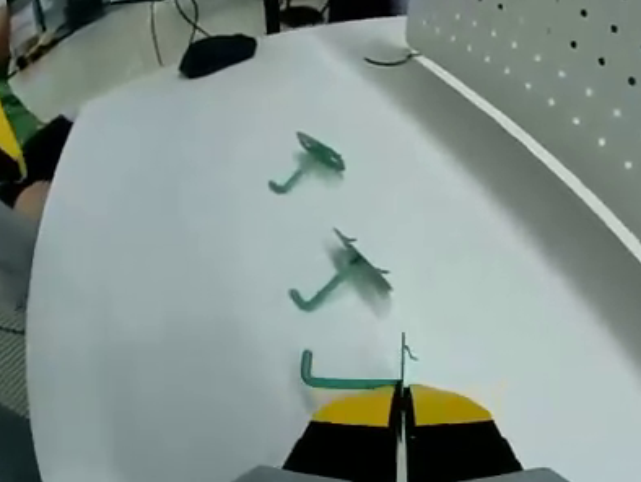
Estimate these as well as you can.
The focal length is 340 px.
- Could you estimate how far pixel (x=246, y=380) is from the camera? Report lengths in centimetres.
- The depth is 15.6 centimetres.
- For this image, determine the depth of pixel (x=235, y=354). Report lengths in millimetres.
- Close to 164 millimetres.
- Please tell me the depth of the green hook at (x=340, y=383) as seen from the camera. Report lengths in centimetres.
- 15.0 centimetres from the camera.
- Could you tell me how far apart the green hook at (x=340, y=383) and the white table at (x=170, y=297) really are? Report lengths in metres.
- About 0.109 metres apart.
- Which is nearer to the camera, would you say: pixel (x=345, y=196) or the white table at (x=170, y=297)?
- It looks like the white table at (x=170, y=297) is nearer.
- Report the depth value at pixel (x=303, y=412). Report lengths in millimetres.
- The depth is 144 millimetres.
